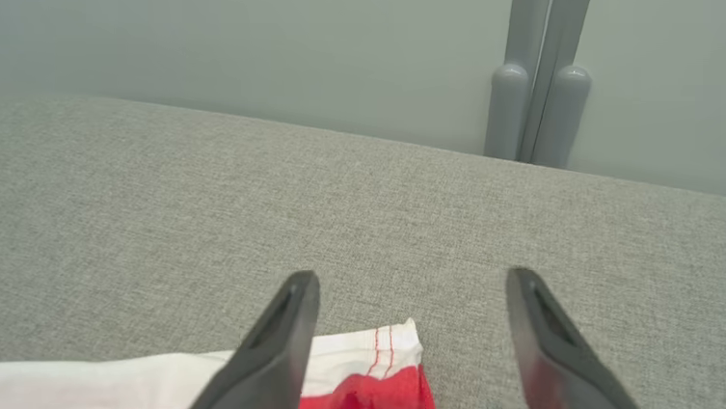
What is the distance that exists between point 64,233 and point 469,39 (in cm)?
42.1

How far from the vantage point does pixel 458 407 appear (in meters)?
0.169

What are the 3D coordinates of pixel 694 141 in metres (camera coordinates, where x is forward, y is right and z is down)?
(0.518, 0.377, -0.073)

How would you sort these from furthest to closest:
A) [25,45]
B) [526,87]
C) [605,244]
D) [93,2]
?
1. [25,45]
2. [93,2]
3. [526,87]
4. [605,244]

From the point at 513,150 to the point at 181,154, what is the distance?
1.402 feet

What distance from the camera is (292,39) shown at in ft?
1.918

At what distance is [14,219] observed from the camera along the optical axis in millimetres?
259

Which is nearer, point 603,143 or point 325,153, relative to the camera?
point 325,153

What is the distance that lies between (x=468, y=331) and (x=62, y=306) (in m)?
0.182

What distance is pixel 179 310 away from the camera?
0.210 meters

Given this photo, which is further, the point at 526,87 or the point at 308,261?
the point at 526,87

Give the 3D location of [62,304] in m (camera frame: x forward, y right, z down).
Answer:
(0.218, -0.136, 0.045)

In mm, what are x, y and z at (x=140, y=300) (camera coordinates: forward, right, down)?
(216, -100, 43)

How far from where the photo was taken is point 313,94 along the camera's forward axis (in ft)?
2.093

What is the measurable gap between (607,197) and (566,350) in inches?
7.65

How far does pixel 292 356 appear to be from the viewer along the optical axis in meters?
0.084

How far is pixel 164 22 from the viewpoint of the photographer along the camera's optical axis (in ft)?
2.063

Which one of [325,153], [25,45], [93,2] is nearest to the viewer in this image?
[325,153]

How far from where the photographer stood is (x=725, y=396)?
163 mm

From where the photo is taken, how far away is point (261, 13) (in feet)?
1.875

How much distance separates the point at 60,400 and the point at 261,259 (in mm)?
95

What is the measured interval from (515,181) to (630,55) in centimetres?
32.0

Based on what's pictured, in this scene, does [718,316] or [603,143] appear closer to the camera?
[718,316]
